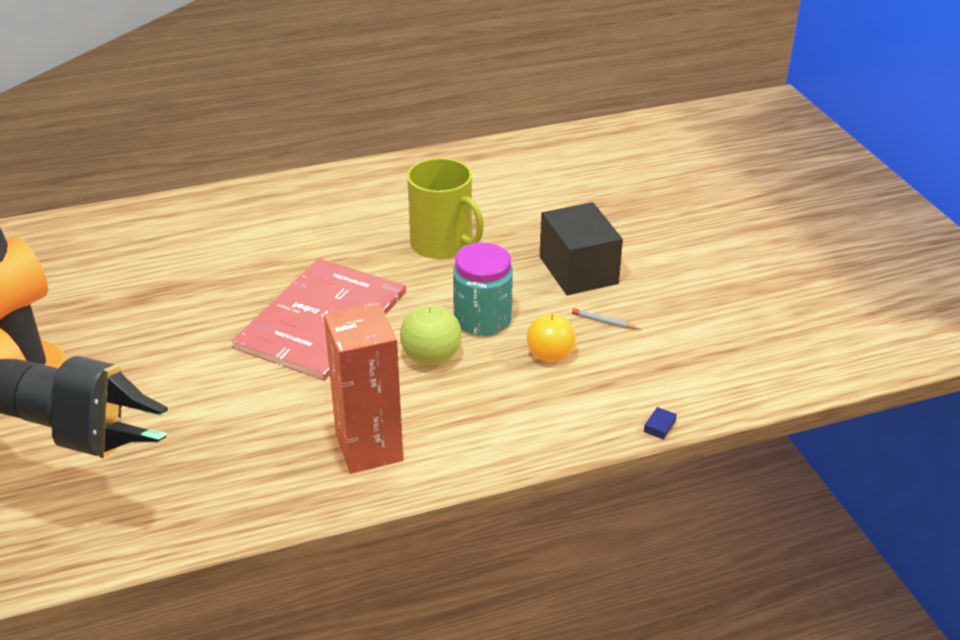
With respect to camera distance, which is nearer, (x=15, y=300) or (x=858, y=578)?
(x=15, y=300)

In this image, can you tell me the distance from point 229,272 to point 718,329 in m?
0.677

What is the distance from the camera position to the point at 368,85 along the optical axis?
3.571m

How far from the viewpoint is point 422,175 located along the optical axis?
1697mm

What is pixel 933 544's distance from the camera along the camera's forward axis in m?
1.984

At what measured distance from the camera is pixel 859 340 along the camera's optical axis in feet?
5.088

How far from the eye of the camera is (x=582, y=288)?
162.6cm

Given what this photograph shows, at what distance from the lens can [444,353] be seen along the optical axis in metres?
1.475

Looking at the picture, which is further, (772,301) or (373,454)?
(772,301)

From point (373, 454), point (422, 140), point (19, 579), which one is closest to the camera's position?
point (19, 579)

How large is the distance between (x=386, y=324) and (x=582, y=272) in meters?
0.411

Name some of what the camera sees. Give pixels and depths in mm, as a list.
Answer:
- jar [483,289]: 1502 mm
- box [365,386]: 1287 mm

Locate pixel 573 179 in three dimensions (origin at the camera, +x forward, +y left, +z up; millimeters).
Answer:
(1862, -146, 220)

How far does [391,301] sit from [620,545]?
805 mm

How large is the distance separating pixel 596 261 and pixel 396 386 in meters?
0.421

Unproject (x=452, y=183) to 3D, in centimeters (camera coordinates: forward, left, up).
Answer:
(171.2, 4.0, 19.6)

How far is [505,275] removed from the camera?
59.43 inches

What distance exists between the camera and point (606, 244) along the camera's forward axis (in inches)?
62.76
